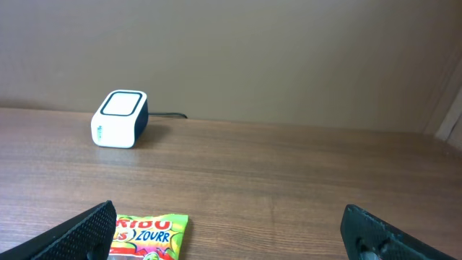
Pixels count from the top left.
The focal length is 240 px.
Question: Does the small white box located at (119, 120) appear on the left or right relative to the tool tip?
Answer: left

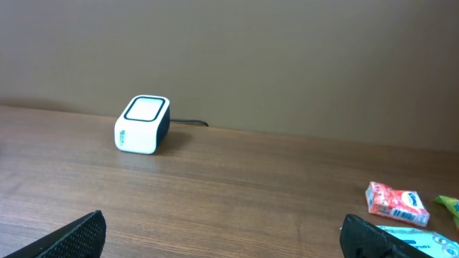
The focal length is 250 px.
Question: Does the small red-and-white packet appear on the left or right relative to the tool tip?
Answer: right

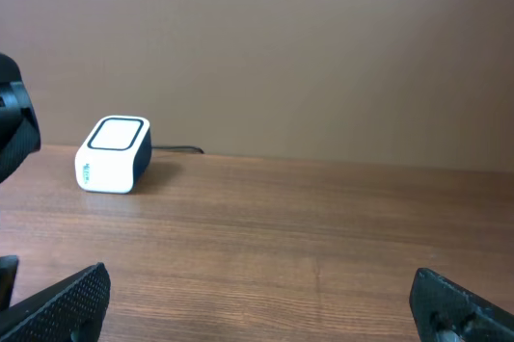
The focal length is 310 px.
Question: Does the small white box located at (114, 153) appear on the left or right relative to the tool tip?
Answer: left

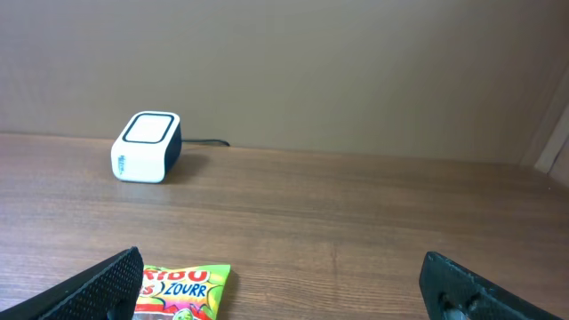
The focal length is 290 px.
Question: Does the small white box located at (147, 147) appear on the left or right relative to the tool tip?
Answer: left

